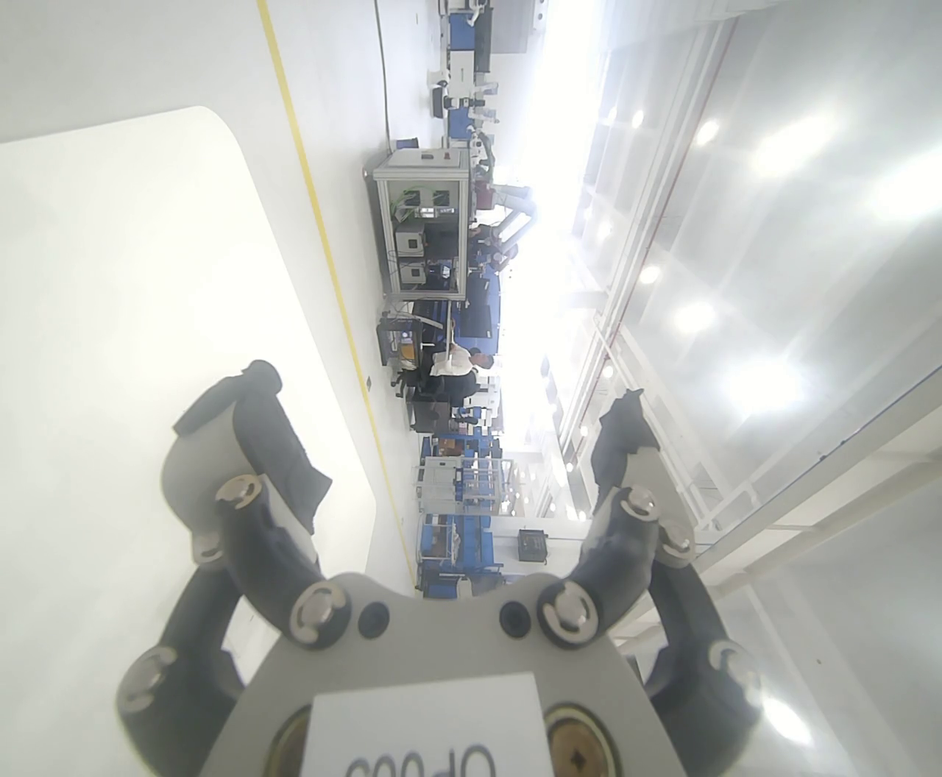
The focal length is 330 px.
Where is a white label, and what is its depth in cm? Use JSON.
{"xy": [482, 727], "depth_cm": 5.3}
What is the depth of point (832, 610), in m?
3.10
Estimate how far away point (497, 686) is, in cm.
5.6
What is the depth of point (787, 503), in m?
2.33
